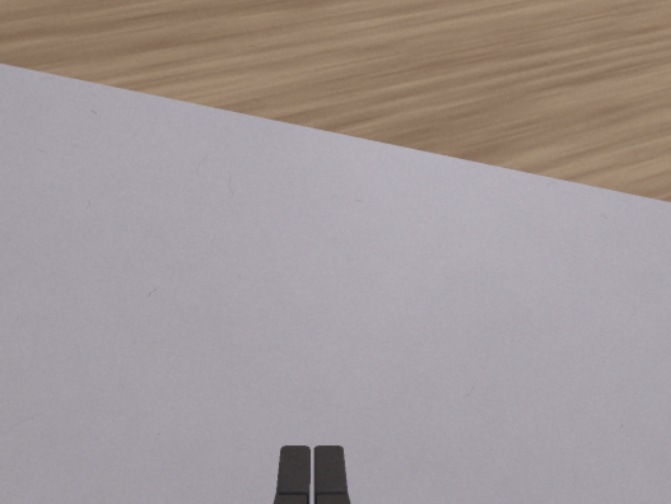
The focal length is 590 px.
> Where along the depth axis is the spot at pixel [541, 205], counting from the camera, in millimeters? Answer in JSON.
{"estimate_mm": 284}
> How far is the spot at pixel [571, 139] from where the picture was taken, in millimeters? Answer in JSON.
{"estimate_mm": 304}
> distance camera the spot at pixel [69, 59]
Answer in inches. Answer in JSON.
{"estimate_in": 10.8}
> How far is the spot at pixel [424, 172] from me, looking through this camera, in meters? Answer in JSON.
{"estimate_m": 0.280}
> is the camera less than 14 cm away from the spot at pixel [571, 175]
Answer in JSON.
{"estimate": false}
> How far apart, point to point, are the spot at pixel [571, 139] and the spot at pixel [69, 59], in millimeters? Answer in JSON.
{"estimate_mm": 253}
